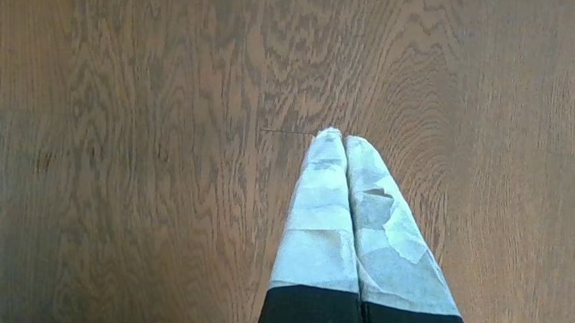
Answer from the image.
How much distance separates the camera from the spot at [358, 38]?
The estimated depth of the spot at [358, 38] from the camera is 56.8 cm.
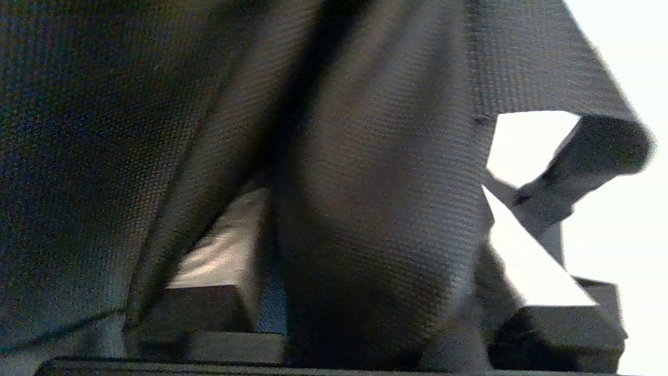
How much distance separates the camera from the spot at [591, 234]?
The estimated depth of the spot at [591, 234] from the camera is 35.1 cm.
